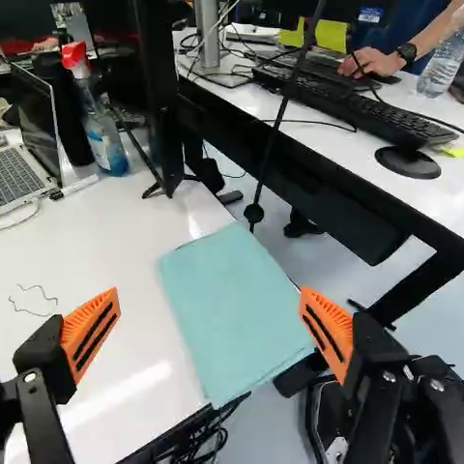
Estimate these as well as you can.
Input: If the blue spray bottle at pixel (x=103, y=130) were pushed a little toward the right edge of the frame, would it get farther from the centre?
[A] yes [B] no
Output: B
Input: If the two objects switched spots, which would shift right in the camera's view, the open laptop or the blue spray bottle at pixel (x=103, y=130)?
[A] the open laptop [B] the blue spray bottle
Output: A
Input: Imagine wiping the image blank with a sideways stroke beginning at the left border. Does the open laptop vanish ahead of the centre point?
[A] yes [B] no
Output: A
